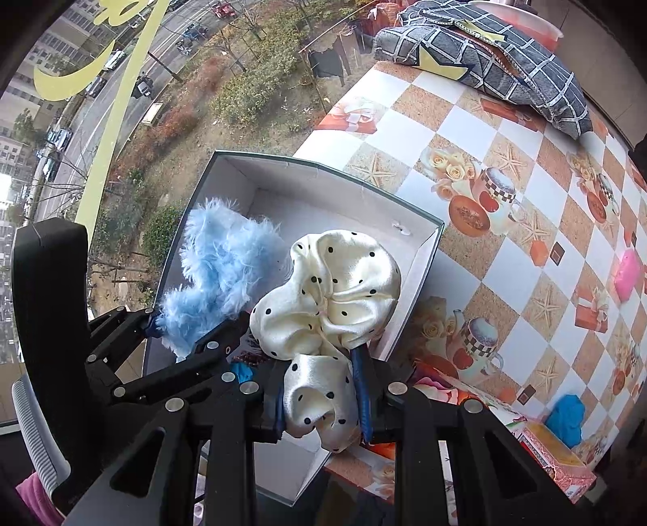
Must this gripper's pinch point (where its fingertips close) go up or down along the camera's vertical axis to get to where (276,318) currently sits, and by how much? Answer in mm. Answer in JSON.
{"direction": "up", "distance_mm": 20}

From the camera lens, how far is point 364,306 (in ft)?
0.33

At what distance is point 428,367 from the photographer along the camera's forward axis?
20.6 cm

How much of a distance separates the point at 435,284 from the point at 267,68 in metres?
1.78

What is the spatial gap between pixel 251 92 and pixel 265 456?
174.1 cm

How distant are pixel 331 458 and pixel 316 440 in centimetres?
3.5

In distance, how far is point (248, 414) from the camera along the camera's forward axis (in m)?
0.07

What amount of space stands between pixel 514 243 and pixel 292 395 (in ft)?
0.91

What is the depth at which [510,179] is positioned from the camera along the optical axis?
0.730ft

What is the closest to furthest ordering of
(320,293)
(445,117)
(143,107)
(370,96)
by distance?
(320,293), (445,117), (370,96), (143,107)

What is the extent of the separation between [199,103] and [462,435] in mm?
2043

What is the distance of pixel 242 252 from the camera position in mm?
143

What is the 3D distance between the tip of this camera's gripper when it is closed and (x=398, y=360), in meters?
0.15

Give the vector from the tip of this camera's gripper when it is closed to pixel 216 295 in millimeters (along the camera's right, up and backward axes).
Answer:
(-71, 24, -20)

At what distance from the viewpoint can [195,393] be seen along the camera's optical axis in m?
0.09

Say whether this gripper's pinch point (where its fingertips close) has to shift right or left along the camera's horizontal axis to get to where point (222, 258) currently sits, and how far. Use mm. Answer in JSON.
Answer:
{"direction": "left", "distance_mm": 65}

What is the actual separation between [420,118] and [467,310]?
234 mm

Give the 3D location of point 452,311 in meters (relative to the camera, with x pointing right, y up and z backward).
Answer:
(0.133, -0.037, -0.236)

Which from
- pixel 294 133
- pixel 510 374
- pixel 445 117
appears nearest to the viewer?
pixel 510 374

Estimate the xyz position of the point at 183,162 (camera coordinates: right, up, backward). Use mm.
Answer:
(-902, 723, -1272)

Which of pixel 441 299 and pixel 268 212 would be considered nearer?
pixel 441 299

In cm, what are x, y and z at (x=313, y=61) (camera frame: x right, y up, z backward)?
(-8.0, 136.2, -114.4)

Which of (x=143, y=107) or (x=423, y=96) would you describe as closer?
(x=423, y=96)

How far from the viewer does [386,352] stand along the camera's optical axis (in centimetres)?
16.1

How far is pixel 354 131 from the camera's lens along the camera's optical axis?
26.5 cm

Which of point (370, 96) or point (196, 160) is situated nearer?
point (370, 96)

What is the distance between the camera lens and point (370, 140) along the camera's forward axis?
26.0cm
